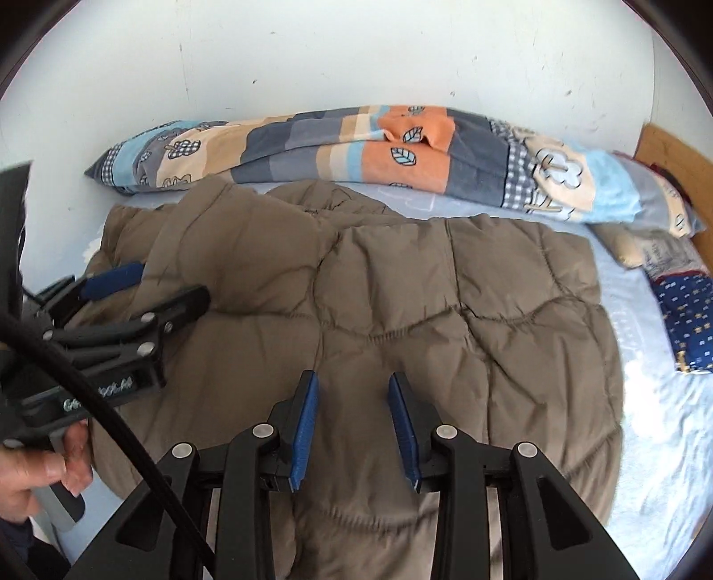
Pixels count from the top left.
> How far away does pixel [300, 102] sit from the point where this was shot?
Somewhere near 77.8cm.
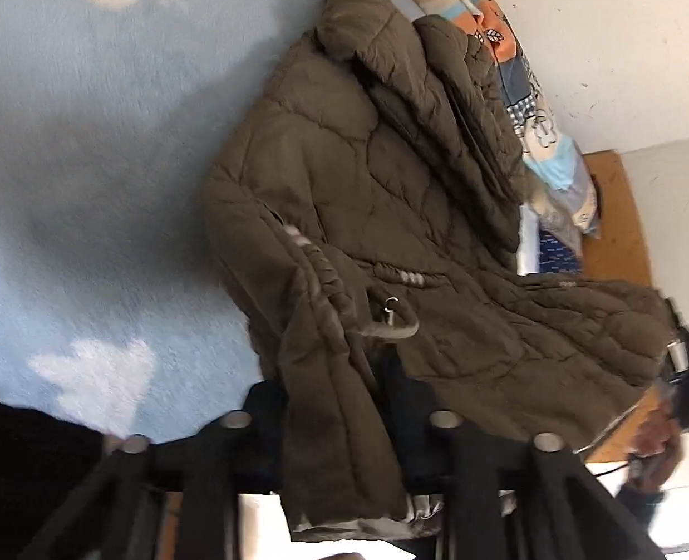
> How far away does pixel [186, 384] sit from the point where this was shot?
Somewhere near 18.9cm.
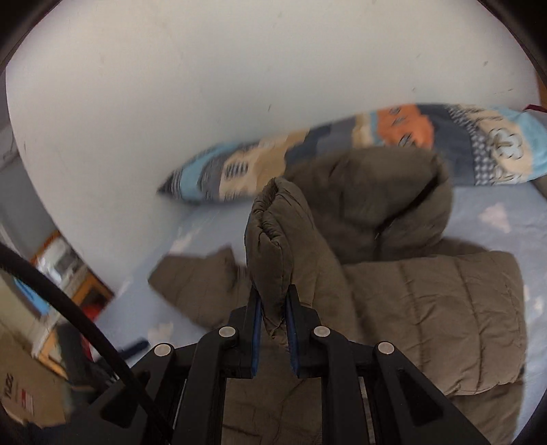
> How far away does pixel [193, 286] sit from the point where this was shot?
Somewhere near 42.1cm.
